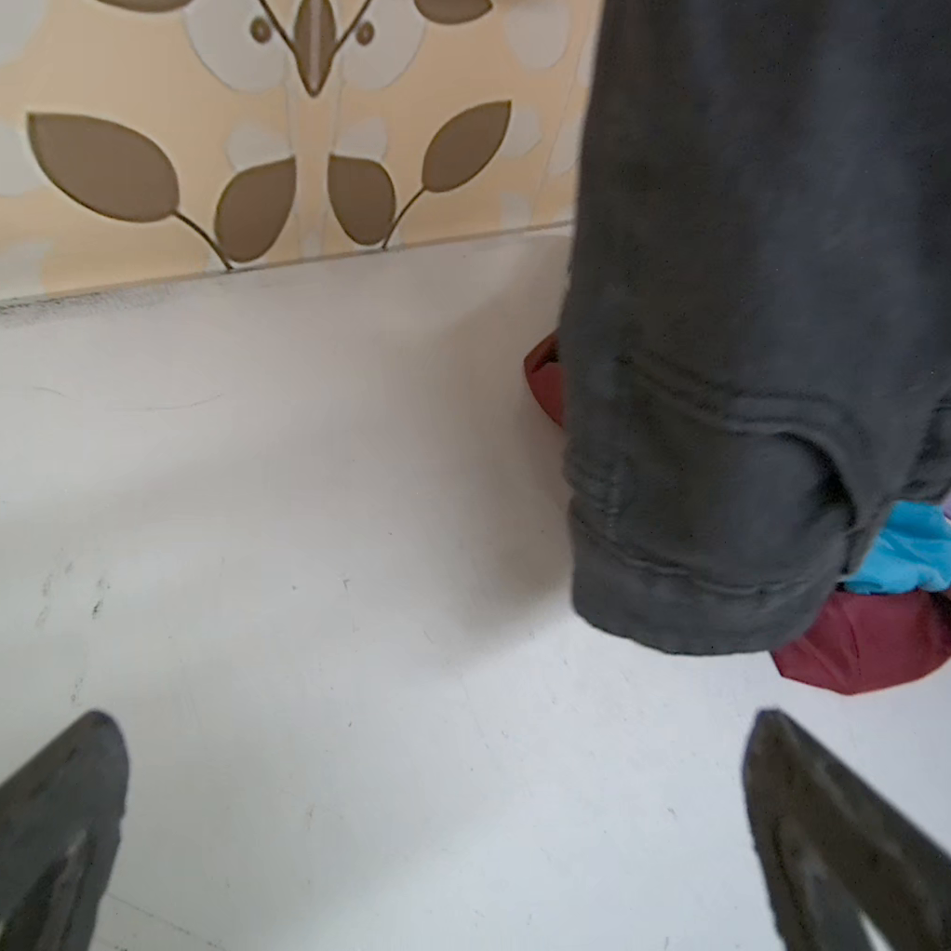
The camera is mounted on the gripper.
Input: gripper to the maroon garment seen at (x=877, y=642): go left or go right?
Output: right
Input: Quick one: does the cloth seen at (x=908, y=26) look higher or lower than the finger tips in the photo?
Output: higher
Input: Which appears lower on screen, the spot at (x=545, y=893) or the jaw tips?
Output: the spot at (x=545, y=893)
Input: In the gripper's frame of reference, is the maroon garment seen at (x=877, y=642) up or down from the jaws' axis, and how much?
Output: down: 191 millimeters
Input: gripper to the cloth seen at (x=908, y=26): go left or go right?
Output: right
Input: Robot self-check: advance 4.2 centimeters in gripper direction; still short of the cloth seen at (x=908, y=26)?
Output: yep
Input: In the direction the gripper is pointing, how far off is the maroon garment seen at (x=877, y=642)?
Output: roughly 192 millimeters
